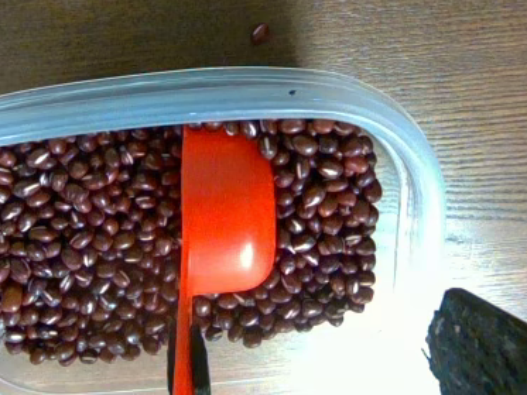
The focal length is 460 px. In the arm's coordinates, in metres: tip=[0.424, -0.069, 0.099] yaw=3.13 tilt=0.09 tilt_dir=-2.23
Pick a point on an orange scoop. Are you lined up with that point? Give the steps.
Orange scoop: pixel (228, 175)
Going straight down, the gripper lands at: (211, 206)
Gap right in the picture: about 0.005 m
Gap up in the picture: about 0.007 m
Picture right, in the arm's axes = (cos(yaw), sin(yaw)) = (cos(3.13), sin(3.13)) = (-1.000, 0.012)
Picture up, in the arm's axes = (-sin(yaw), cos(yaw)) = (-0.012, -1.000)
Move = gap right * picture right + gap up * picture up = 0.005 * (-1.000, 0.012) + 0.007 * (-0.012, -1.000) = (-0.005, -0.007) m
Goal = tip + move = (0.424, -0.069) + (-0.005, -0.007) = (0.419, -0.076) m
Distance to move = sqrt((-0.005)^2 + (-0.007)^2) = 0.009 m
Lined up (within 0.02 m)? 0.009 < 0.02, so yes
